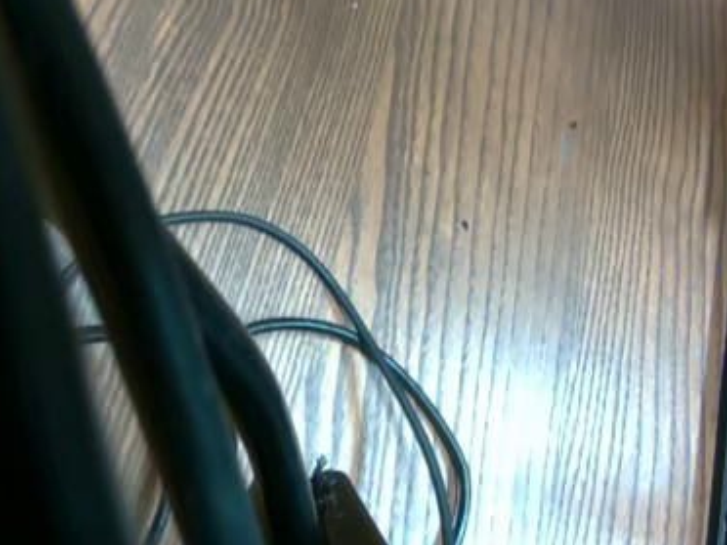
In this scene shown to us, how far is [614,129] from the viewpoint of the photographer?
0.325 m

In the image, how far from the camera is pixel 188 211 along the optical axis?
23.9 centimetres

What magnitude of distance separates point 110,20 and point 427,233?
154 millimetres

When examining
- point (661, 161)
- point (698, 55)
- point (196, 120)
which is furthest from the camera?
point (698, 55)

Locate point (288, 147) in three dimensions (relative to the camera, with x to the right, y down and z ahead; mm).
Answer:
(-31, -51, 259)

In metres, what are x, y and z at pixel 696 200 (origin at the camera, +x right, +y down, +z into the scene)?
(0.169, -0.037, 0.338)

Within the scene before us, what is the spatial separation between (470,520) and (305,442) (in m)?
0.077

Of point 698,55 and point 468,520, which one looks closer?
point 468,520

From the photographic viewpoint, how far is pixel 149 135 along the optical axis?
0.782 feet

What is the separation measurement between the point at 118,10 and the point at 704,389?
314 mm

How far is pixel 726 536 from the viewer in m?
0.298

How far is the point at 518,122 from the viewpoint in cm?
30.4

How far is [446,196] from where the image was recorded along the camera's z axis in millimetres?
283

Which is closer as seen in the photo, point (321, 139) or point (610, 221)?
point (321, 139)

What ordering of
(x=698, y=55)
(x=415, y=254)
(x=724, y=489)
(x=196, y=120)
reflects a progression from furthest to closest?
(x=698, y=55)
(x=724, y=489)
(x=415, y=254)
(x=196, y=120)

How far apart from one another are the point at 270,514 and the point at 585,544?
0.247 metres

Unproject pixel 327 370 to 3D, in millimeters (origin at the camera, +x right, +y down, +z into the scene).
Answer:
(-15, 38, 249)

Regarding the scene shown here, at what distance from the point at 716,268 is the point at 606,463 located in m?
0.121

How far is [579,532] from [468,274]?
0.120 metres

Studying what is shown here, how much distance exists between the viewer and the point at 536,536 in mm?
271

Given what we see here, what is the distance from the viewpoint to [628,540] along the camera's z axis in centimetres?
28.7

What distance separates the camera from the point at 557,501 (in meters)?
0.277

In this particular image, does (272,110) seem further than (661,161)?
No
